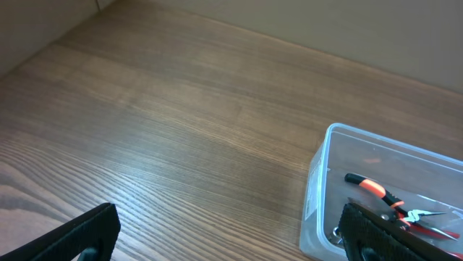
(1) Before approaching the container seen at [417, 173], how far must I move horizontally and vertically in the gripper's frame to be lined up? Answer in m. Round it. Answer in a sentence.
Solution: In the gripper's own frame, pointing the fingers straight at the container seen at [417, 173] calls for a shift of 0.30 meters right and 0.15 meters down.
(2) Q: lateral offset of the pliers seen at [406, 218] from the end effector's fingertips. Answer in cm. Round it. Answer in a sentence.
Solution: I need to move sideways to line up with the pliers seen at [406, 218], and the move is 27 centimeters right.
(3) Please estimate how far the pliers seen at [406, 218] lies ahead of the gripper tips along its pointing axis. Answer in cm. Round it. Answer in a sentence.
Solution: Along the gripper's pointing direction, the pliers seen at [406, 218] lies ahead of the fingertips by 19 centimeters.
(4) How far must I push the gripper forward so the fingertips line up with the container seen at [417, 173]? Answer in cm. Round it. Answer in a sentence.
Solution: Depth-wise, along the approach, the container seen at [417, 173] lies in front of the fingers by 24 centimeters.
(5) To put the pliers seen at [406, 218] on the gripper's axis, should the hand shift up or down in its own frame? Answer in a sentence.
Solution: In the end effector's frame, pointing straight at the pliers seen at [406, 218] requires the gripper to move down.
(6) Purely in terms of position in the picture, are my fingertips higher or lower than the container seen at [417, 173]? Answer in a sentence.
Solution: The fingertips are lower in the picture.
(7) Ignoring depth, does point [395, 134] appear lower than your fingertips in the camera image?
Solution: No.
